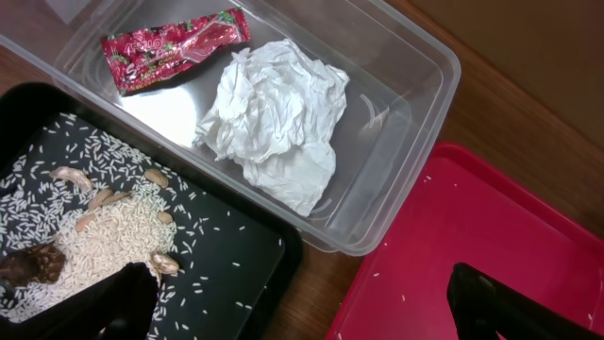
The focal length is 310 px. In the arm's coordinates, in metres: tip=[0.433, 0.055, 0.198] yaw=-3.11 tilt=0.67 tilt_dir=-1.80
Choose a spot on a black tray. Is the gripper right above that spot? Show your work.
Black tray: pixel (262, 246)
Going straight down, the gripper lands at: (259, 245)
Error right in the picture ≈ 0.004 m
Error up in the picture ≈ -0.001 m
Picture right, in the arm's axes = (cos(yaw), sin(yaw)) = (cos(-3.11), sin(-3.11)) = (-1.000, -0.032)
Picture up, in the arm's axes = (-sin(yaw), cos(yaw)) = (0.032, -1.000)
Move = error right × picture right + error up × picture up = 0.004 × (-1.000, -0.032) + (-0.001) × (0.032, -1.000) = (-0.004, 0.001) m
Target = tip + move = (0.433, 0.055) + (-0.004, 0.001) = (0.429, 0.056) m
Length of the move = √((-0.004)² + 0.001²) = 0.004 m
Lined up (within 0.02 m)? 0.004 < 0.02, so yes
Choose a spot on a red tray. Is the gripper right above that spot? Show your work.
Red tray: pixel (470, 220)
Going straight down, the gripper lands at: (259, 245)
Error right in the picture ≈ 0.234 m
Error up in the picture ≈ 0.026 m
Picture right, in the arm's axes = (cos(yaw), sin(yaw)) = (cos(-3.11), sin(-3.11)) = (-1.000, -0.032)
Picture up, in the arm's axes = (-sin(yaw), cos(yaw)) = (0.032, -1.000)
Move = error right × picture right + error up × picture up = 0.234 × (-1.000, -0.032) + 0.026 × (0.032, -1.000) = (-0.233, -0.033) m
Target = tip + move = (0.433, 0.055) + (-0.233, -0.033) = (0.200, 0.022) m
Length of the move = √((-0.233)² + (-0.033)²) = 0.235 m
Lined up (within 0.02 m)? 0.235 ≥ 0.02, so no
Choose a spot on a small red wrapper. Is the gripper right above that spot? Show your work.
Small red wrapper: pixel (149, 53)
Going straight down, the gripper lands at: (259, 245)
Error right in the picture ≈ -0.109 m
Error up in the picture ≈ 0.178 m
Picture right, in the arm's axes = (cos(yaw), sin(yaw)) = (cos(-3.11), sin(-3.11)) = (-1.000, -0.032)
Picture up, in the arm's axes = (-sin(yaw), cos(yaw)) = (0.032, -1.000)
Move = error right × picture right + error up × picture up = -0.109 × (-1.000, -0.032) + 0.178 × (0.032, -1.000) = (0.115, -0.175) m
Target = tip + move = (0.433, 0.055) + (0.115, -0.175) = (0.548, -0.120) m
Length of the move = √(0.115² + (-0.175)²) = 0.209 m
Lined up (within 0.02 m)? 0.209 ≥ 0.02, so no
